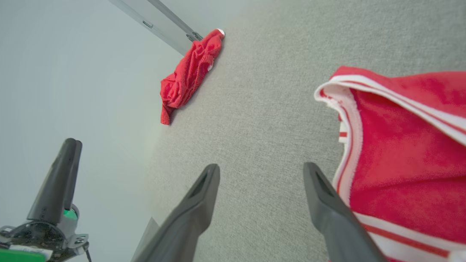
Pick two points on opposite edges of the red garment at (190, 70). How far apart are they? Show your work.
Physical size ≈ 21.1 cm
Edges: (162, 106), (222, 31)
Size in pixels = √((222 − 162)² + (106 − 31)²) = 96 px
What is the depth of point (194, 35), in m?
1.126
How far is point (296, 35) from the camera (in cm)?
28.0
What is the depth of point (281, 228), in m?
0.200
